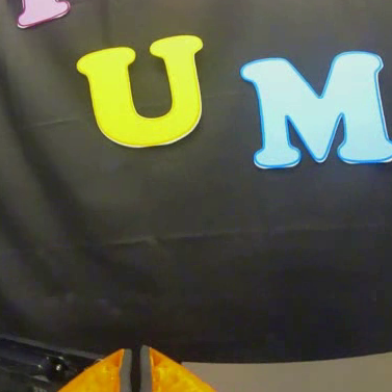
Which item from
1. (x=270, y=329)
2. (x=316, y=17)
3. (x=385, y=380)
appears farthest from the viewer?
(x=270, y=329)

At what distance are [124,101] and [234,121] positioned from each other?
0.271m

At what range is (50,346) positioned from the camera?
368mm

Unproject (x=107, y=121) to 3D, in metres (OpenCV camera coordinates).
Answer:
(-0.212, -0.211, 0.787)

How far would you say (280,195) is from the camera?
30.95 inches

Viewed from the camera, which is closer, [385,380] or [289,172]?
[385,380]

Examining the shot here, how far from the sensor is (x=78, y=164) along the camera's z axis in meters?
0.794

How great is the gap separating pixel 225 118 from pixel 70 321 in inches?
30.15

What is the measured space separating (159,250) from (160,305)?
0.185 m

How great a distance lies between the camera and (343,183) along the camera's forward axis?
0.756m

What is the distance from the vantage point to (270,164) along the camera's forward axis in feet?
2.579

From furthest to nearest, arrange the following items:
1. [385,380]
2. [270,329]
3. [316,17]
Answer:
[270,329] > [316,17] > [385,380]

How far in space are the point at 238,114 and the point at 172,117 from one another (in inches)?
6.22

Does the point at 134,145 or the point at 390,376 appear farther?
the point at 134,145

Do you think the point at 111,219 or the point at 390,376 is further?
the point at 111,219

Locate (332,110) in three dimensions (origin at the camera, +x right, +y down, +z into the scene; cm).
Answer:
(33.1, -23.3, 73.2)

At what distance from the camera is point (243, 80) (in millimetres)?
745

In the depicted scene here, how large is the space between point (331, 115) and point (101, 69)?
1.880 feet

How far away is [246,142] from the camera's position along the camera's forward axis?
2.543 feet

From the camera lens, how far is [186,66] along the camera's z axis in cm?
75.4

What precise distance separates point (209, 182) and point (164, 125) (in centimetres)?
18.9

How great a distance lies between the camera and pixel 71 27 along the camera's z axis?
73.9 cm

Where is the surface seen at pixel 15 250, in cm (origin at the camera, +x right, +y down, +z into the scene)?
(-50.2, 17.2, 82.9)
